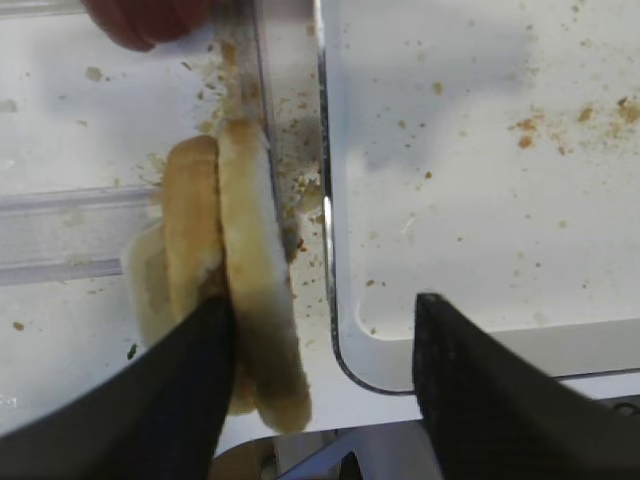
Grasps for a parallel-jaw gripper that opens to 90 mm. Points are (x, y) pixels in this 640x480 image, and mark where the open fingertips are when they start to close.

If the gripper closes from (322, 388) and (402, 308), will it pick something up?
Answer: Yes

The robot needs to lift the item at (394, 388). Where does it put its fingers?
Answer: [[326, 378], [393, 315]]

